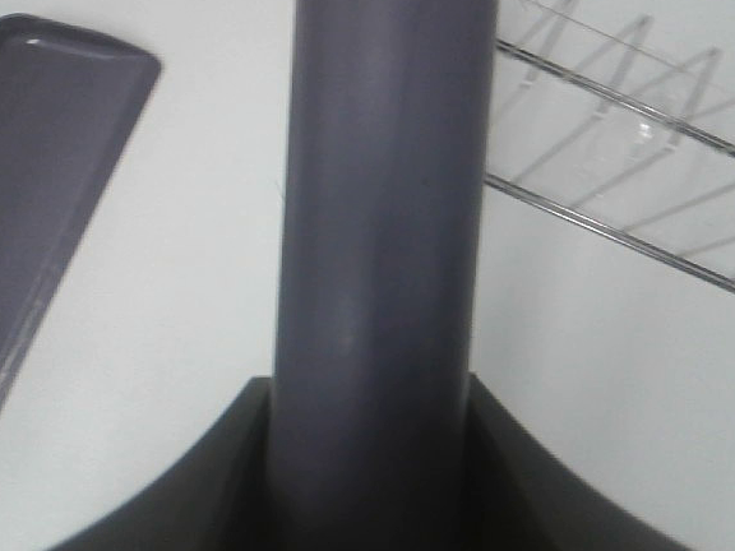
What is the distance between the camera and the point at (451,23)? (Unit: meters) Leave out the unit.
0.091
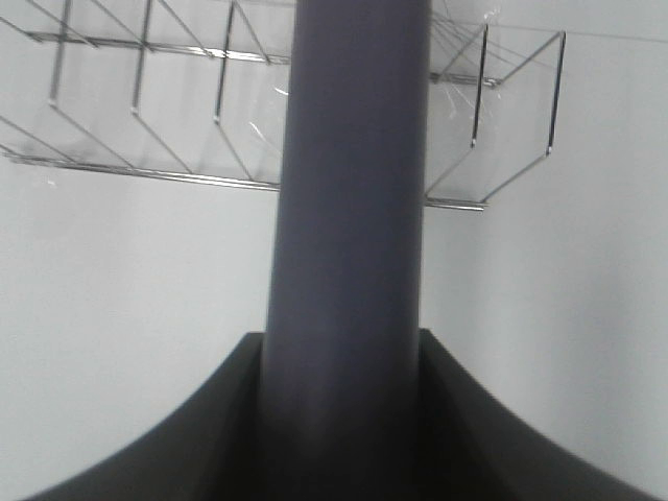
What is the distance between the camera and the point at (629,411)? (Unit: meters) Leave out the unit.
0.330
